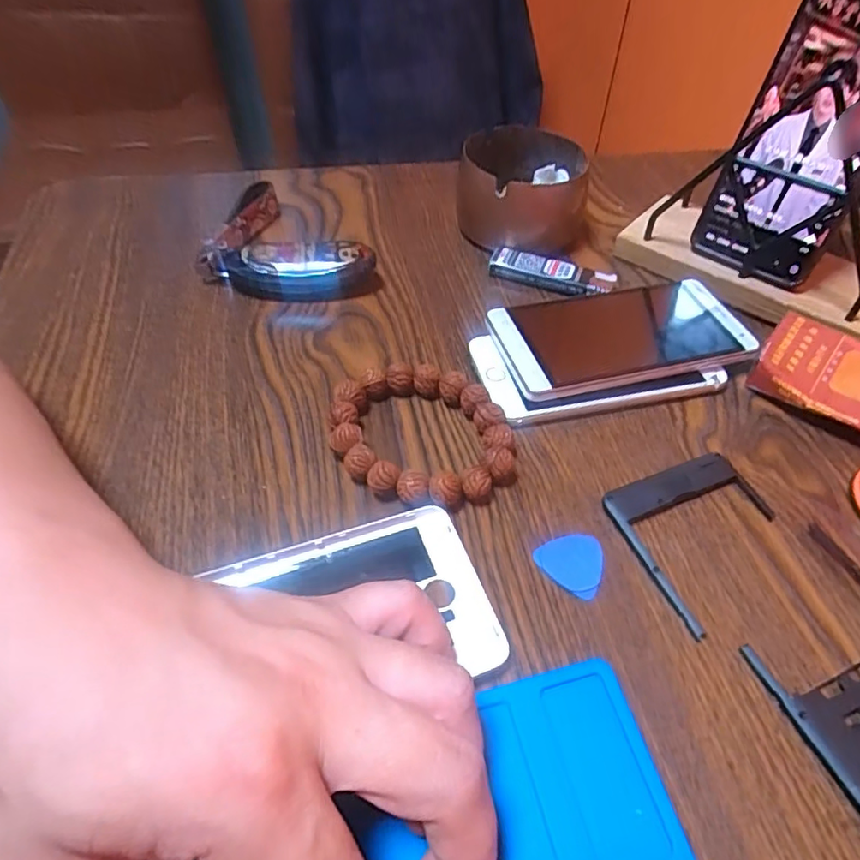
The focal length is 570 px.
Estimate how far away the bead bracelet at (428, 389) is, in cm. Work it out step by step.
Endpoints: (330, 439), (514, 439)
Real size ~ 8.9 cm
Size in the image = 514 - 330 = 184 px
Depth = focal length * real size / size in the image = 570 * 8.9 / 184 = 27.6 cm
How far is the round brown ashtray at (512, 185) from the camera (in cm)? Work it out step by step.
Endpoints: (456, 190), (587, 190)
Real size ~ 8.7 cm
Size in the image = 587 - 456 = 131 px
Depth = focal length * real size / size in the image = 570 * 8.7 / 131 = 37.9 cm
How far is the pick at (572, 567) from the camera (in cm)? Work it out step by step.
Endpoints: (533, 560), (604, 560)
Real size ~ 3.1 cm
Size in the image = 604 - 533 = 71 px
Depth = focal length * real size / size in the image = 570 * 3.1 / 71 = 24.9 cm
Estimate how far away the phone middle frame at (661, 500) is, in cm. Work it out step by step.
Endpoints: (602, 497), (704, 638)
Real size ~ 7.8 cm
Size in the image = sqrt((704 - 602)**2 + (638 - 497)**2) = 174 px
Depth = focal length * real size / size in the image = 570 * 7.8 / 174 = 25.6 cm
